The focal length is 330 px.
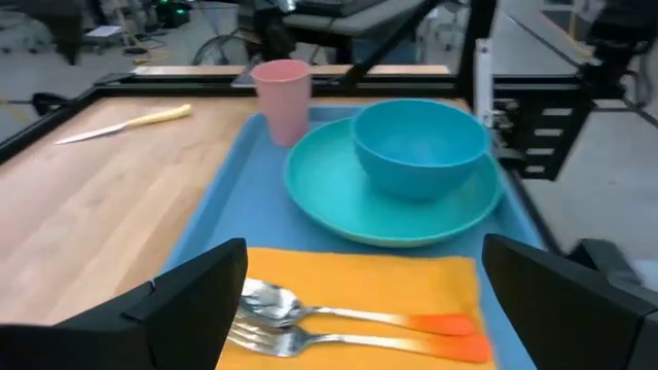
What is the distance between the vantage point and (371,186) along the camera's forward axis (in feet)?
1.39

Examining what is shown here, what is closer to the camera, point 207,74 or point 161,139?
point 161,139

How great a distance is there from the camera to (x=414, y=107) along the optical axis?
43.4 cm

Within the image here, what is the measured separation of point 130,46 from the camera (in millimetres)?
3676

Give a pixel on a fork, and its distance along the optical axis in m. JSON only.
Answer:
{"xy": [298, 337], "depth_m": 0.268}

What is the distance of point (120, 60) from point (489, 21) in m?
3.81

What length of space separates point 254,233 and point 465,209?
23.8 centimetres

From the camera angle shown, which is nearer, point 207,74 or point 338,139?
point 338,139

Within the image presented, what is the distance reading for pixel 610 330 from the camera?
0.06m

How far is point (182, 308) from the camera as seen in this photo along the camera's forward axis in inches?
2.77

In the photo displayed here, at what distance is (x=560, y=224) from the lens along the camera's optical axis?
1.60 m

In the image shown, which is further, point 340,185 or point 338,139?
point 338,139

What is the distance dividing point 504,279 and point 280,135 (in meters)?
0.44

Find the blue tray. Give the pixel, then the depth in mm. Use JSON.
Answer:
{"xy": [222, 206], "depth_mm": 406}

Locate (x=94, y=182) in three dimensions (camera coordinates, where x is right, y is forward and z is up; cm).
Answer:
(-33.4, 46.3, 0.9)

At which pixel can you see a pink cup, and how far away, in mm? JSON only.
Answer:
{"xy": [282, 98], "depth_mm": 452}

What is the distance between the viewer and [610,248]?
272 millimetres

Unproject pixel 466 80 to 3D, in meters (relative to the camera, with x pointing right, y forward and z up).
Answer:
(0.247, 0.607, 0.199)

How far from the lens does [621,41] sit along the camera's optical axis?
0.57m

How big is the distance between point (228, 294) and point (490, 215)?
35.6cm

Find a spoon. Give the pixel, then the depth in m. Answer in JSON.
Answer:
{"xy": [278, 302], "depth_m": 0.285}

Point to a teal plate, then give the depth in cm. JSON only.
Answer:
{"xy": [329, 200], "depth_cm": 40.5}

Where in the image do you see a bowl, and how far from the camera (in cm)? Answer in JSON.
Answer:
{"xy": [417, 144], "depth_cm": 43.1}
